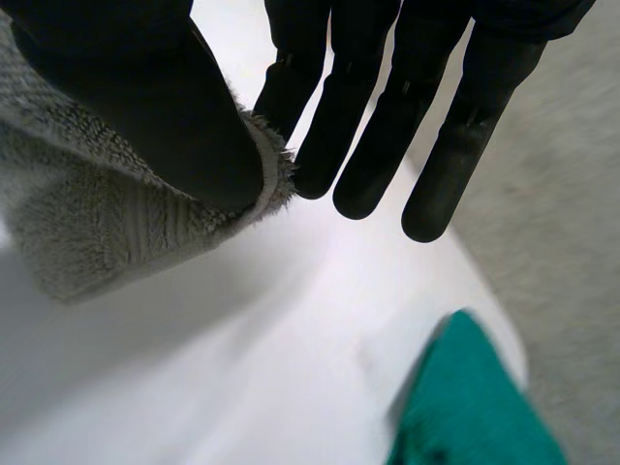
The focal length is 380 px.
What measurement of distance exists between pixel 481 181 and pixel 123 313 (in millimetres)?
545

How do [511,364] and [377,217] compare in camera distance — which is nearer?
[377,217]

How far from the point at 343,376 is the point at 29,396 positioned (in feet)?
0.618

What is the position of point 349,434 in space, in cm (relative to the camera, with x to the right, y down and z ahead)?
(2.8, 13.6, 25.1)

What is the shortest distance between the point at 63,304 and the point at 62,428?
5.1 centimetres

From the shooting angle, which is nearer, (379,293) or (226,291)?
(226,291)

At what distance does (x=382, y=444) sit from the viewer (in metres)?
0.269

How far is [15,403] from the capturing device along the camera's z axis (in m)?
0.143

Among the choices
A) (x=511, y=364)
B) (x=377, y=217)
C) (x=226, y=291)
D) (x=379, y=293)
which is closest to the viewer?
(x=226, y=291)

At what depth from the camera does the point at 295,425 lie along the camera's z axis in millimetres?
225

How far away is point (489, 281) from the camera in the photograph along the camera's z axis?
24.48 inches

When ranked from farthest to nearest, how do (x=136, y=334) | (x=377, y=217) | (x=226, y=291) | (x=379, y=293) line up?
(x=377, y=217) > (x=379, y=293) > (x=226, y=291) > (x=136, y=334)

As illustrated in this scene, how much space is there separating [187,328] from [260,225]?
102mm

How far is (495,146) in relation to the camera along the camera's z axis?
55.7cm

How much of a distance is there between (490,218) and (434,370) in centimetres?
36.2

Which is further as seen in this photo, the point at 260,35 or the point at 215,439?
the point at 260,35

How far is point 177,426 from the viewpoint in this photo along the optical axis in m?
0.179

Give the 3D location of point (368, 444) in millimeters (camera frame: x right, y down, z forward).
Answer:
(42, 147, 260)

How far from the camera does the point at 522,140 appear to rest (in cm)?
53.9

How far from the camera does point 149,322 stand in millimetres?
193

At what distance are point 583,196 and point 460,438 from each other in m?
0.438

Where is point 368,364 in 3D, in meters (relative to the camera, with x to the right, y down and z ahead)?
(0.048, 0.106, 0.299)

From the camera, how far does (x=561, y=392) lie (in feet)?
2.032
